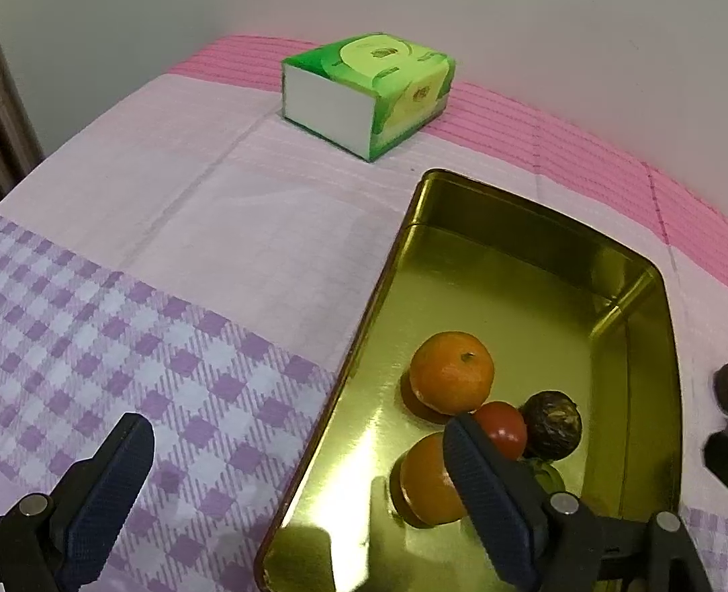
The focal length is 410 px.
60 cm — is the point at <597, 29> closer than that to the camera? yes
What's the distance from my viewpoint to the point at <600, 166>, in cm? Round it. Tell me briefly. The range from the camera to the point at <600, 166> is 38 cm.
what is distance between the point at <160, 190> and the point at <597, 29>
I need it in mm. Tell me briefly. From the point at <160, 190> to the point at <597, 29> it is 460 mm.
